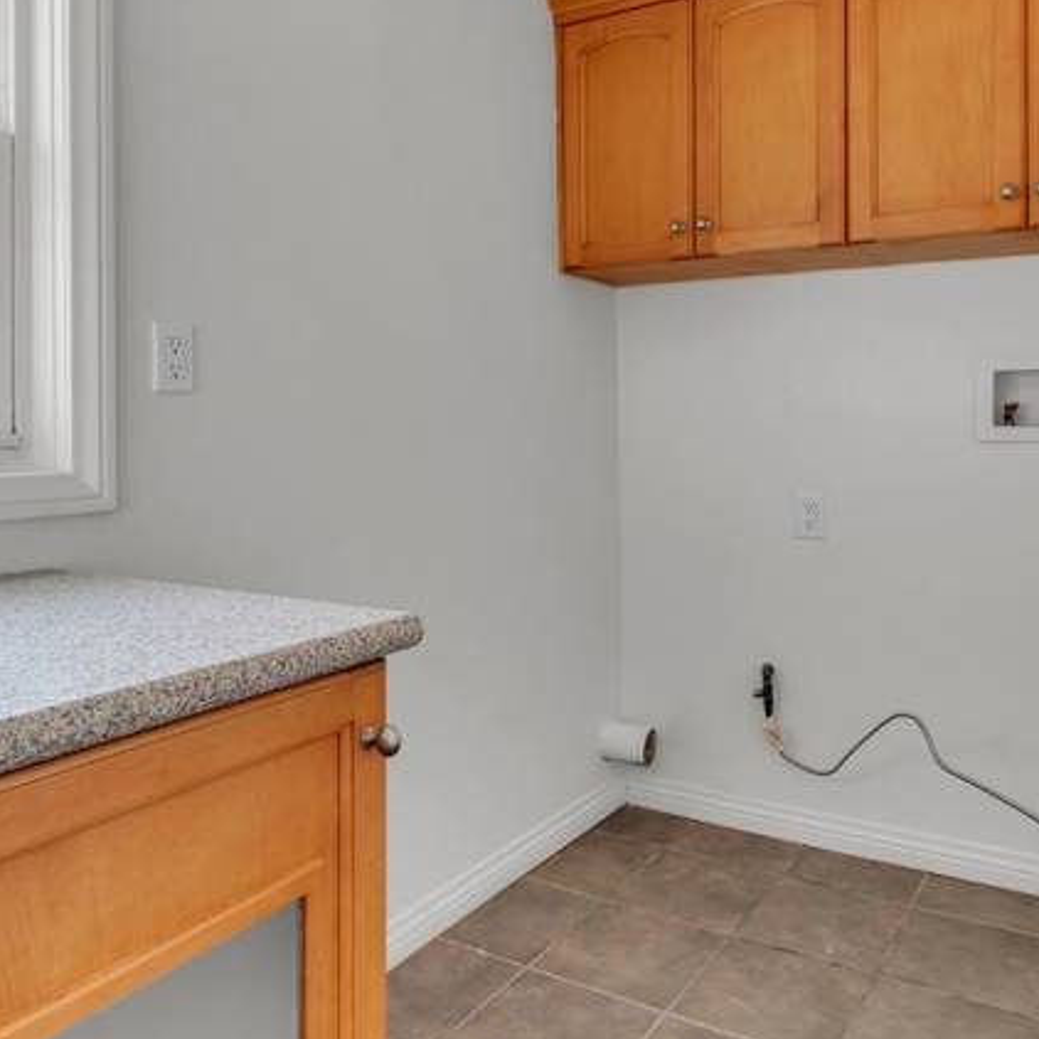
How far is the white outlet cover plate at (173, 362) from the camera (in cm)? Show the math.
Endpoints: (173, 323), (173, 393)
True size: about 11.3 cm
Size in the image = 393 - 323 = 70 px
Focal length: about 990 px
Distance = focal length * true size / size in the image = 990 * 11.3 / 70 = 159.8 cm
